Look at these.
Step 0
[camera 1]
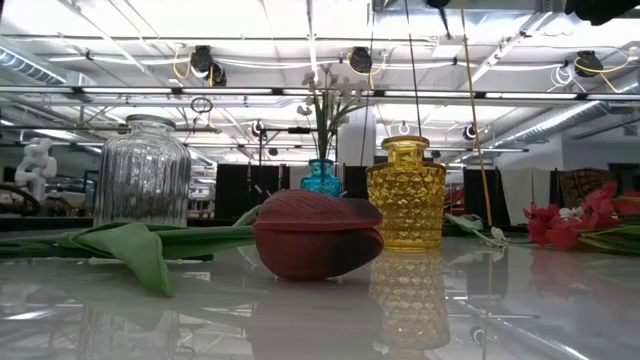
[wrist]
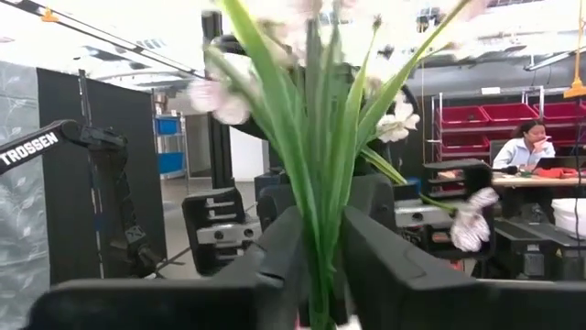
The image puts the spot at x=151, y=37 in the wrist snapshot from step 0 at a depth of 3.5 metres.
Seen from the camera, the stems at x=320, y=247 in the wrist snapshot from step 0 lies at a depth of 0.1 metres.
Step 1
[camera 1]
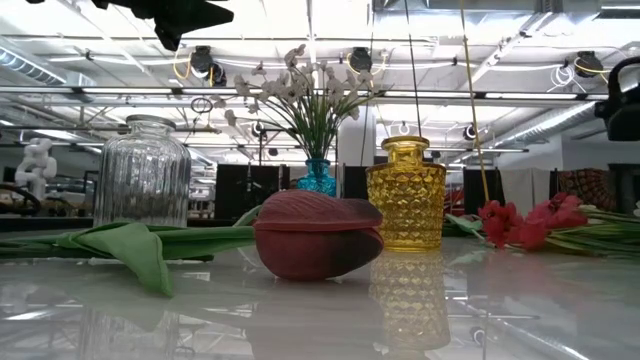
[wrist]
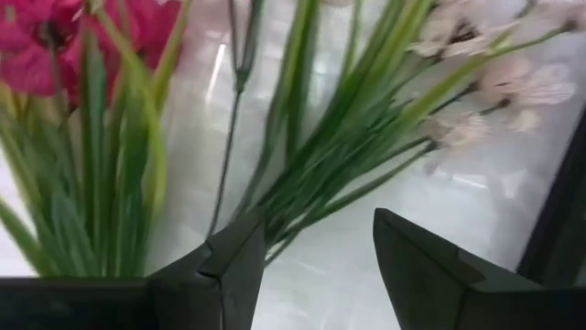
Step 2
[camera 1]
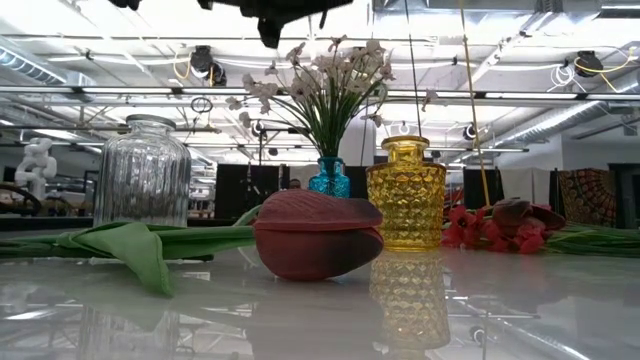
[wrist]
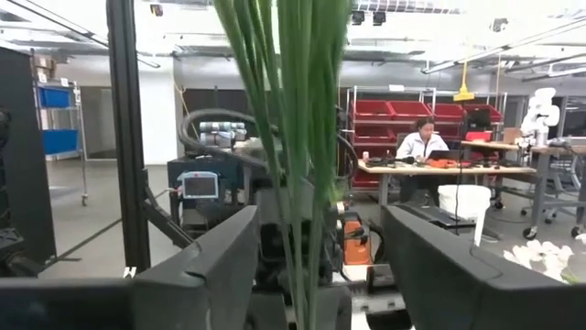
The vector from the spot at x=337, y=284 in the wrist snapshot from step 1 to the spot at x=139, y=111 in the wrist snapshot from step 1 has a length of 0.1 metres.
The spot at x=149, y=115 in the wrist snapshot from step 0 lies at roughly 2.8 metres from the camera.
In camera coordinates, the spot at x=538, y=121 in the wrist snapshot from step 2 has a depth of 2.9 metres.
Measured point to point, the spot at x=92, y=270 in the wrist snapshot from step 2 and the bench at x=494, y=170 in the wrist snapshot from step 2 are 3.8 metres apart.
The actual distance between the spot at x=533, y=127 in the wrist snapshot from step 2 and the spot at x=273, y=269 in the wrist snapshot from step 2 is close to 3.7 metres.
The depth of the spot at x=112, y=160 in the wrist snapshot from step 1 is 0.1 metres.
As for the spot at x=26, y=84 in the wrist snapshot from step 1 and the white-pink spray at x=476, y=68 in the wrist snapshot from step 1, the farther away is the white-pink spray at x=476, y=68 in the wrist snapshot from step 1.
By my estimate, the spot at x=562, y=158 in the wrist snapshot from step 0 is 2.7 metres from the camera.
